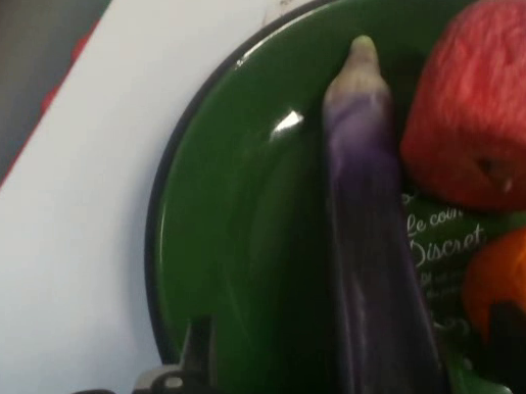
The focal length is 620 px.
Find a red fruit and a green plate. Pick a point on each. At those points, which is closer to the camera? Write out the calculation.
Red fruit: at (480, 148), depth ~ 21.0 cm
Green plate: at (237, 252), depth ~ 24.8 cm
Compare the depths: 21.0 < 24.8
Answer: red fruit
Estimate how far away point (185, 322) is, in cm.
22.4
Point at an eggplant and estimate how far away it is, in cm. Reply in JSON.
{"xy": [389, 364], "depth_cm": 19.4}
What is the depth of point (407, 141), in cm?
22.9
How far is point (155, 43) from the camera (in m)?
0.281
